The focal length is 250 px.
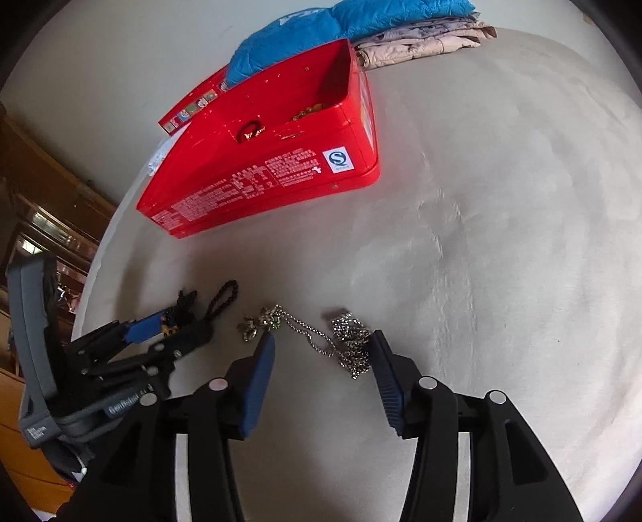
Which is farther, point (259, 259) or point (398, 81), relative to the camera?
point (398, 81)

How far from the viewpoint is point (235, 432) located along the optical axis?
0.060m

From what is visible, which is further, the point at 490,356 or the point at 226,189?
the point at 226,189

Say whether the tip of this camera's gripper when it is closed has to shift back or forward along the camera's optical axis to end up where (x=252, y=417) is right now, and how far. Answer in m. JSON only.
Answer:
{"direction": "back", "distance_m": 0.059}

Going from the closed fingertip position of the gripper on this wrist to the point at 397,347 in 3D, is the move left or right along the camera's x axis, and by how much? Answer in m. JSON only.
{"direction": "right", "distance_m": 0.038}

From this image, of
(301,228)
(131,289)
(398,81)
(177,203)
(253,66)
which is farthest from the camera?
(253,66)

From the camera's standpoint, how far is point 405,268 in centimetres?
13.3

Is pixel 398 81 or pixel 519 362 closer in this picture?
pixel 519 362

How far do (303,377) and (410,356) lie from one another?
0.061m

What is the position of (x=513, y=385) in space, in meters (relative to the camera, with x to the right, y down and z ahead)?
(0.093, 0.054, 0.083)

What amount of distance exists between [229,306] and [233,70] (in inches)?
17.91

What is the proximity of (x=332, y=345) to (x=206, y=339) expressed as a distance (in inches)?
3.81

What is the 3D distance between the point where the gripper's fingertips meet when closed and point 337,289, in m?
0.033

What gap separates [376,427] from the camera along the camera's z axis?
0.342ft

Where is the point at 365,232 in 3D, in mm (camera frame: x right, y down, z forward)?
(29, -26, 154)

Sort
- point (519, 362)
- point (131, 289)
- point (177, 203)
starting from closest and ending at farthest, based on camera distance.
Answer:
1. point (519, 362)
2. point (177, 203)
3. point (131, 289)

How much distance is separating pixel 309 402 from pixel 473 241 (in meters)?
0.129

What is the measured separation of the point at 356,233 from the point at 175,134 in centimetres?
58.5

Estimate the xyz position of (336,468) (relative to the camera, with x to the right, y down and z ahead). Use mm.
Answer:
(8, 104, 101)

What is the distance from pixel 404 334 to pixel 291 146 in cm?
13.0

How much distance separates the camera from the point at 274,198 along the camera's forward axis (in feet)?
0.625

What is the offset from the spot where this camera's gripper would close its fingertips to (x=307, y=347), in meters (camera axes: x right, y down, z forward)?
(-0.009, 0.006, 0.010)

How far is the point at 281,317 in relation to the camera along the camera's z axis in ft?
0.508

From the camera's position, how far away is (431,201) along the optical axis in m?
0.143

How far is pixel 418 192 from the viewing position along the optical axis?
149 millimetres

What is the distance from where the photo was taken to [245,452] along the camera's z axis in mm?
124

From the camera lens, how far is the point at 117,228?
487 mm
